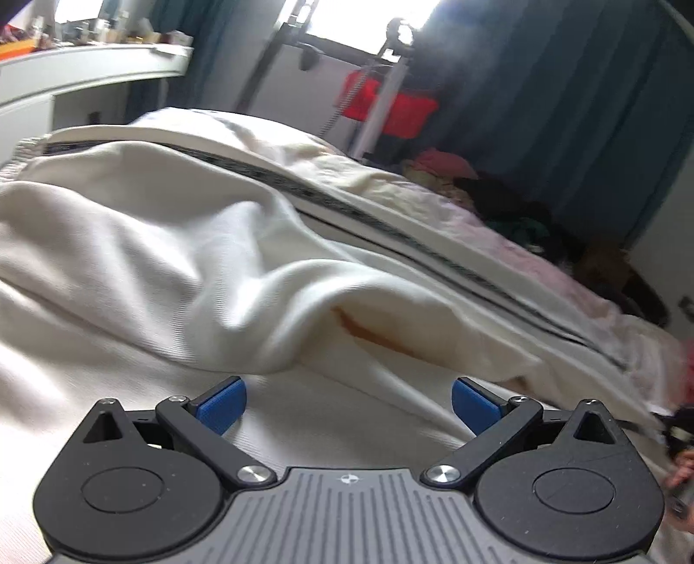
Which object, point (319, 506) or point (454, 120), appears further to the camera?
point (454, 120)

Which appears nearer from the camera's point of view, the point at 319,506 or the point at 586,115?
the point at 319,506

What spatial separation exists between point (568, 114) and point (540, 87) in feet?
0.696

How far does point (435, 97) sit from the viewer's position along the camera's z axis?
4.287ft

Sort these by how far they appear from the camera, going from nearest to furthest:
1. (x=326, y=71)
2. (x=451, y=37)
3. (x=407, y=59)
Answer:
1. (x=407, y=59)
2. (x=451, y=37)
3. (x=326, y=71)

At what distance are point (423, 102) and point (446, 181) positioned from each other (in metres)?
0.363

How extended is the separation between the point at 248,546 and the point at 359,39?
1.918 m

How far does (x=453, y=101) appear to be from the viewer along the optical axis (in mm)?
1302

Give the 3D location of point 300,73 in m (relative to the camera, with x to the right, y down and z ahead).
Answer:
(-0.268, -1.205, 1.390)

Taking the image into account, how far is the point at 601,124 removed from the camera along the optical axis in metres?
1.163

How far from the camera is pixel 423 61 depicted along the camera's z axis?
3.969 ft

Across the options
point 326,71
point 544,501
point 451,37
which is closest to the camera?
point 544,501

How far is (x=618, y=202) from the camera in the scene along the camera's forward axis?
54.38 inches

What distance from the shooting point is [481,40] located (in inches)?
42.81

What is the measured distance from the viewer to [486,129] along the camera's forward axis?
4.439 feet

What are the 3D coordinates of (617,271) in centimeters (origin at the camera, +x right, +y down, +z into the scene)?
(141.9, -16.4, 129.7)

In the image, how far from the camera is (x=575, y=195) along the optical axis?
56.38 inches

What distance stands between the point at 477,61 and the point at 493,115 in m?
0.295

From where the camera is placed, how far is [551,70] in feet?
3.550

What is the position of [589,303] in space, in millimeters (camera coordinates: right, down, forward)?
(497, 1, 544)

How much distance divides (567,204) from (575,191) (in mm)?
91

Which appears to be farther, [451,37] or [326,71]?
[326,71]

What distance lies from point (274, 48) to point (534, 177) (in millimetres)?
1405
